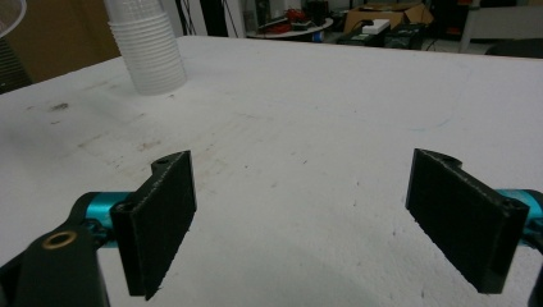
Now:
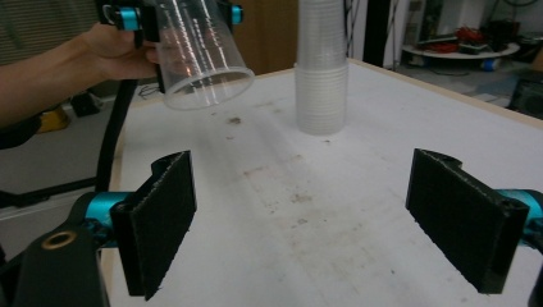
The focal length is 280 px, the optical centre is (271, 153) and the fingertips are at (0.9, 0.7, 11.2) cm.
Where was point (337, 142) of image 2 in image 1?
[182, 93]
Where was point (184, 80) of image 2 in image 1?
out of view
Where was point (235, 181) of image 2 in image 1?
[67, 155]
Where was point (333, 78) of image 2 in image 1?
[155, 26]
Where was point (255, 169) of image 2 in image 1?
[92, 139]
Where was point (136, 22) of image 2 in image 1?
out of view
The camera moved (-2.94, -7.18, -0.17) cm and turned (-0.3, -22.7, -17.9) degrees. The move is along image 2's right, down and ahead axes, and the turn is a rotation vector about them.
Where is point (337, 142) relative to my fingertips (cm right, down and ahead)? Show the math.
Match in image 1: (182, 93)
Lens distortion: small
With the camera's turn undone = (182, 93) rotated by (0.3, 22.7, 17.9) degrees = (316, 87)
Shift in y = 87 − 142 = -55 px
Pixels from centre = 87 − 153 = -66 px
Depth = (focal length × move down − pixels from centre × move ahead) / shift = (280 × (-7.18) − (-66) × (-0.17)) / (-55) = (-2010.4 − 11.22) / (-55) = -2021.62 / (-55) = 36.8 cm
Right of the camera = (x − centre x) × depth / focal length = (337 − 271) × 36.8 / 280 = 8.7 cm
Down from the camera = (y − centre y) × depth / focal length = (142 − 153) × 36.8 / 280 = -1.4 cm
From the fingertips = (right, down, depth) − fingertips = (8.7, -1.4, 36.8) − (0.9, 0.7, 11.2) = (7.8, -2.1, 25.6) cm
Between the fingers? no
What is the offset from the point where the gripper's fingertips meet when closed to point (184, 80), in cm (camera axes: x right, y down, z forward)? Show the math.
Match in image 1: out of view, so can't triangulate
Depth ≈ 17.6 cm
Right of the camera = (x − centre x) × depth / focal length = (184 − 271) × 17.6 / 280 = -5.5 cm
Down from the camera = (y − centre y) × depth / focal length = (80 − 153) × 17.6 / 280 = -4.6 cm
From the fingertips = (right, down, depth) − fingertips = (-5.5, -4.6, 17.6) − (0.9, 0.7, 11.2) = (-6.4, -5.3, 6.4) cm
Between the fingers? no
